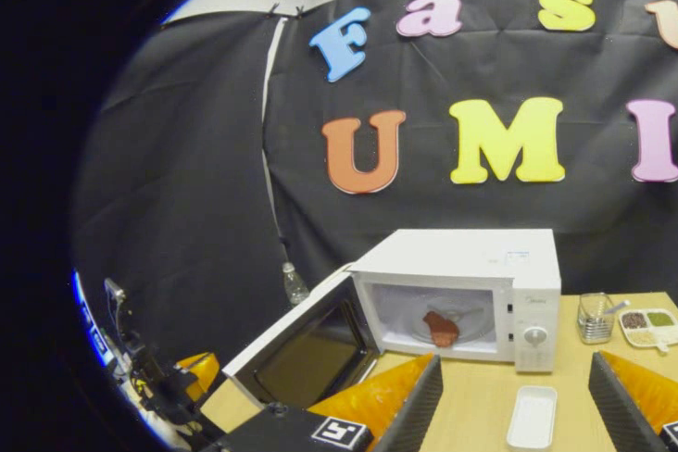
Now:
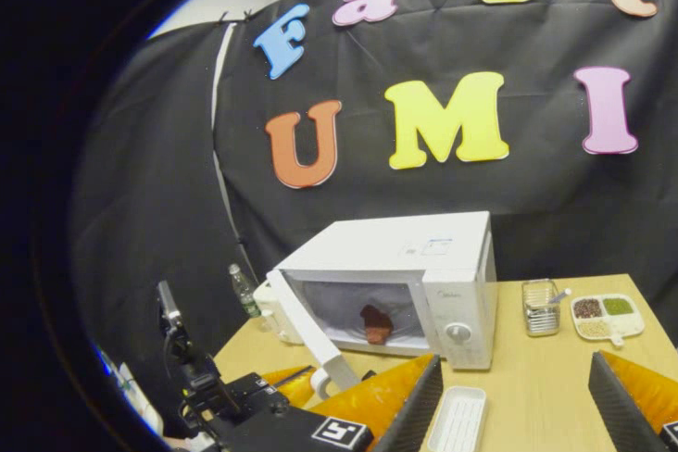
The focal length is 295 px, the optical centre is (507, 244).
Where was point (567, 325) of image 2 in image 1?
[617, 334]
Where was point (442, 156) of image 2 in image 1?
[502, 175]
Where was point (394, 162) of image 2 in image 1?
[455, 177]
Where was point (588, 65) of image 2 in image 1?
[639, 97]
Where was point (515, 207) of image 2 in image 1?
[568, 226]
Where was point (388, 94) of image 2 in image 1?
[453, 110]
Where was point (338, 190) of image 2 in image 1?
[394, 198]
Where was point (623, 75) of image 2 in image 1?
[670, 108]
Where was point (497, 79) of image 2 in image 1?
[557, 105]
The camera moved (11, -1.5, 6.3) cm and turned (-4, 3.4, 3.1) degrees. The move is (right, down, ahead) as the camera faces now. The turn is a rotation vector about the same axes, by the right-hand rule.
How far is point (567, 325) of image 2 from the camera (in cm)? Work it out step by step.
Same point in image 1: (617, 334)
Lens distortion: too large to triangulate
Depth ~ 64.7 cm
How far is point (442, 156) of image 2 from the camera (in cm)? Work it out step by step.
Same point in image 1: (502, 175)
Lens distortion: too large to triangulate
Depth ~ 82.3 cm
